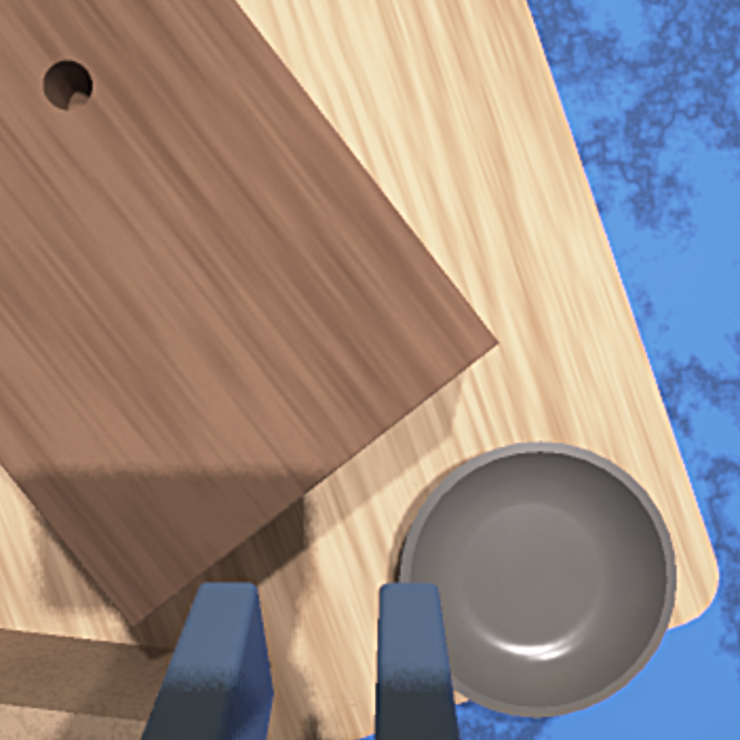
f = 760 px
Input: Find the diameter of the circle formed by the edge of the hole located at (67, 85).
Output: roughly 1 cm
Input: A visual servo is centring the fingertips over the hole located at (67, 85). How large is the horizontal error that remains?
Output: roughly 12 cm
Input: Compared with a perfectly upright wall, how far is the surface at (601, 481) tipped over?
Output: roughly 41°
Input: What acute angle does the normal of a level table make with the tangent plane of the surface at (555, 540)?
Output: roughly 90°
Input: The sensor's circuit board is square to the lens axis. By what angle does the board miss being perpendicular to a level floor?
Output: roughly 87°
